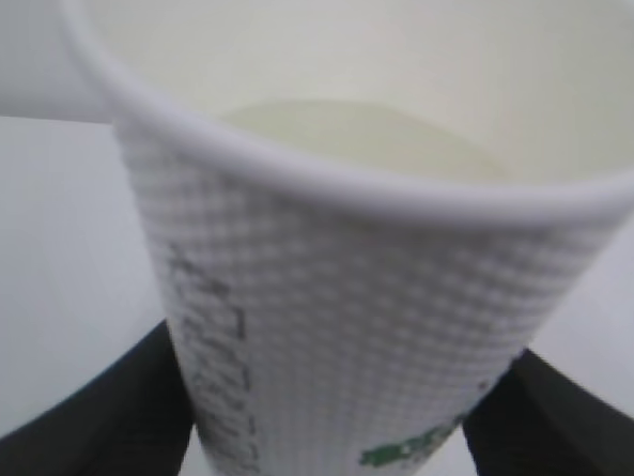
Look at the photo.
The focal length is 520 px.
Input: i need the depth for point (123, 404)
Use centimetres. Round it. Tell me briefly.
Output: 8 cm.
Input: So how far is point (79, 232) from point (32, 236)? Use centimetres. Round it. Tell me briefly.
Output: About 2 cm apart.
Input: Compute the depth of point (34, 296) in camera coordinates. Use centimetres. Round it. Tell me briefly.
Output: 23 cm.
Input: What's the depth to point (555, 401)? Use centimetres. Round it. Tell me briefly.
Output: Depth: 8 cm.
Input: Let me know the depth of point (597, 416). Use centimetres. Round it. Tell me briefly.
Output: 8 cm or so.
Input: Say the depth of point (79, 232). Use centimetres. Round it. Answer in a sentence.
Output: It's 26 cm away.
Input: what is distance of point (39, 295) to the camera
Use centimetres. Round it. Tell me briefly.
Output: Depth: 23 cm.
